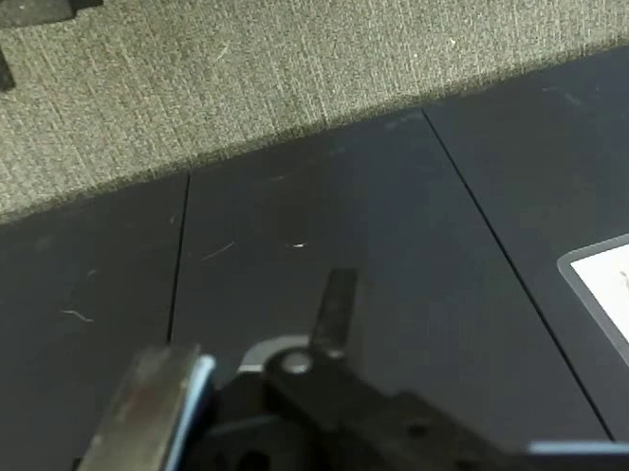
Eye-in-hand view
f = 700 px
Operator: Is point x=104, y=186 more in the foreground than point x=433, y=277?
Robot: no
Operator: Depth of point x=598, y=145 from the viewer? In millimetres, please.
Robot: 718
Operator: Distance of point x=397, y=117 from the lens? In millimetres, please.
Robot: 935
